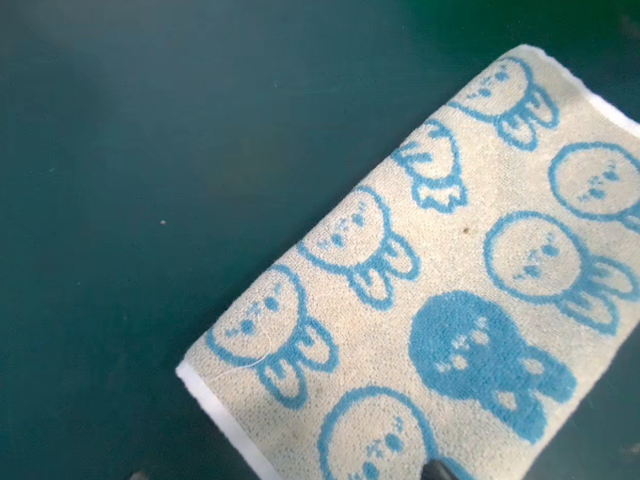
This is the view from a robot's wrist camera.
Prompt: Camera view: the cloth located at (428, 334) left or right of the gripper?
Response: right

